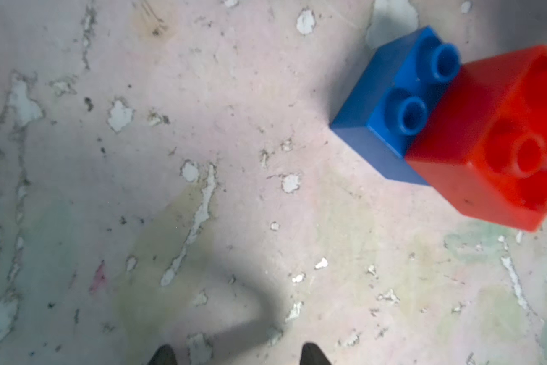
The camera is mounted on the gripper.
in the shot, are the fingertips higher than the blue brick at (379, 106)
No

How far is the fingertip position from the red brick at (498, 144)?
4 inches

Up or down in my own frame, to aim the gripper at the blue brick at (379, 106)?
Up

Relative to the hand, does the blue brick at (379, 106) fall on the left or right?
Right

